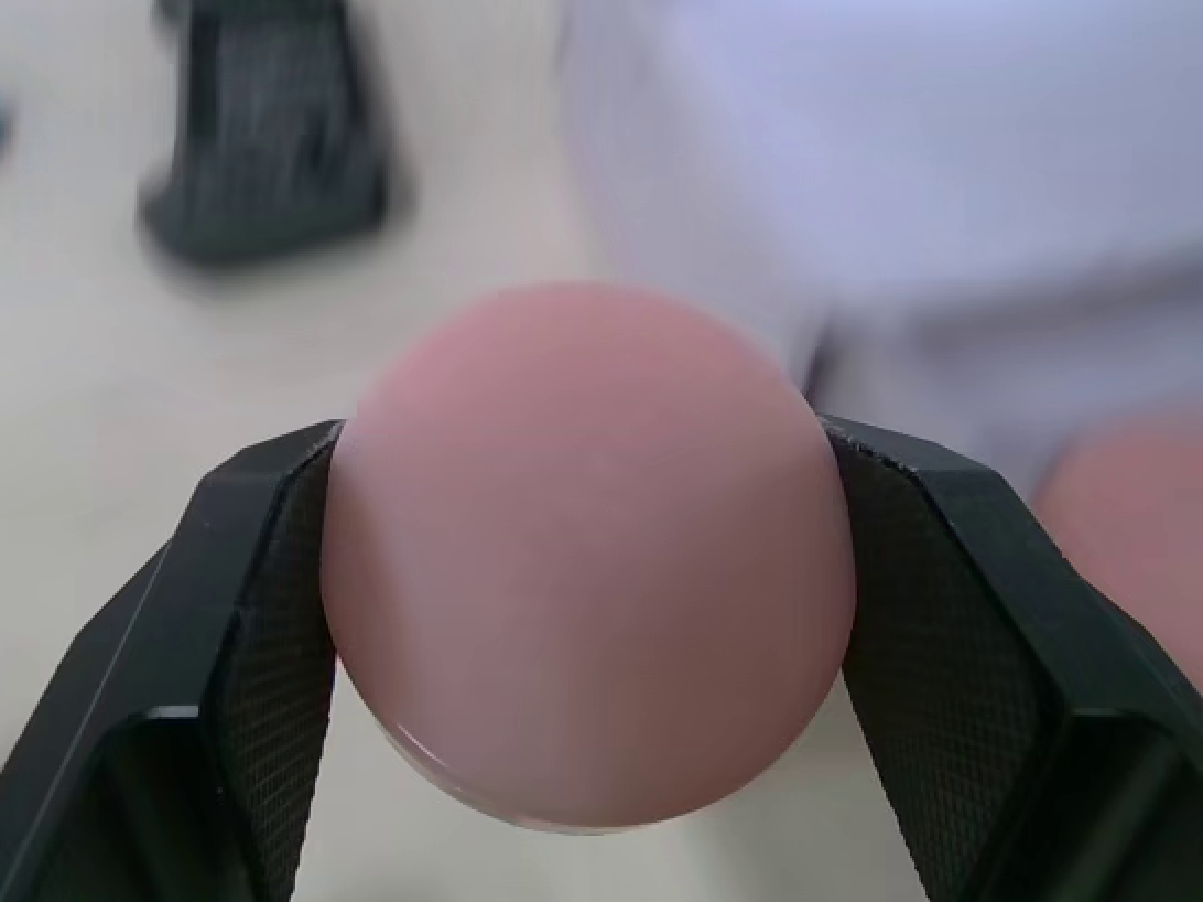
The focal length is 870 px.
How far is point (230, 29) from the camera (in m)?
0.42
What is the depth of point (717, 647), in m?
0.08
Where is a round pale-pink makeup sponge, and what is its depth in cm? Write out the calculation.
Pixel: (589, 570)
Edges: (588, 285), (588, 828)
Apparent span = 828 - 285 = 543 px
Physical span ≈ 5.0 cm
Depth = focal length · physical span / apparent span = 870 · 5.0 / 543 = 8.0 cm
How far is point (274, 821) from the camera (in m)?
0.07
